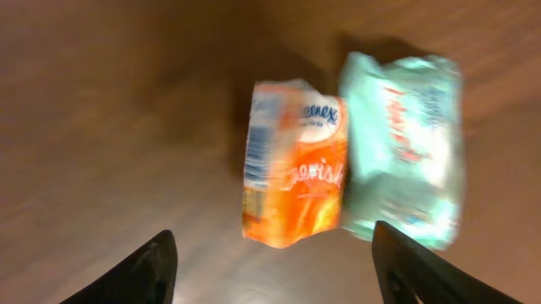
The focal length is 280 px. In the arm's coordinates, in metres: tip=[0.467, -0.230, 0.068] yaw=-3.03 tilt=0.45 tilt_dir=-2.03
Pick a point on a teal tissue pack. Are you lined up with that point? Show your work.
Teal tissue pack: at (401, 94)
Spot straight below the gripper: (250, 222)
Offset right in the picture ~ 0.087 m
Offset up in the picture ~ 0.063 m
Picture right, in the arm's axes = (cos(yaw), sin(yaw)) = (cos(-3.03), sin(-3.03)) = (-0.994, -0.111)
Picture up, in the arm's axes = (-sin(yaw), cos(yaw)) = (0.111, -0.994)
Move = offset right * picture right + offset up * picture up = 0.087 * (-0.994, -0.111) + 0.063 * (0.111, -0.994) = (-0.079, -0.072) m
Target = tip + move = (0.467, -0.230) + (-0.079, -0.072) = (0.388, -0.302) m
Distance to move = sqrt((-0.079)**2 + (-0.072)**2) = 0.107 m
Lined up (within 0.02 m)? 0.107 >= 0.02, so no
